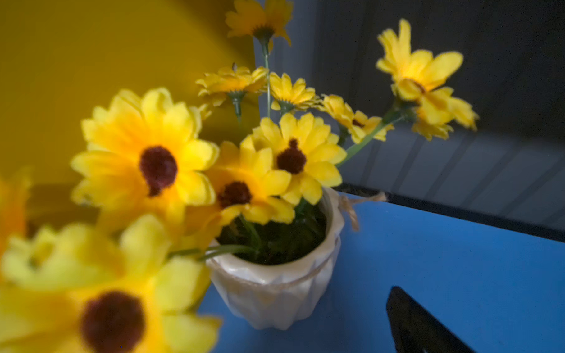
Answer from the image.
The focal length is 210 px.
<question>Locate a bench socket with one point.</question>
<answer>not in the image</answer>
